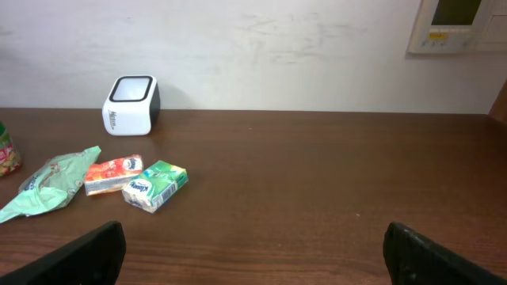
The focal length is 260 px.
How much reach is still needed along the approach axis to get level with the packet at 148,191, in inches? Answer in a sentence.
The gripper's remaining advance to be level with the packet at 148,191 is 7.8 inches.
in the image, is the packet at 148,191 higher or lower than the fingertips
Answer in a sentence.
The packet at 148,191 is higher in the image.
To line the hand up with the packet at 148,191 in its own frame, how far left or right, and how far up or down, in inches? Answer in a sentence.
To center the packet at 148,191 on the tool axis, the gripper moves 5.2 inches left and 4.8 inches down.
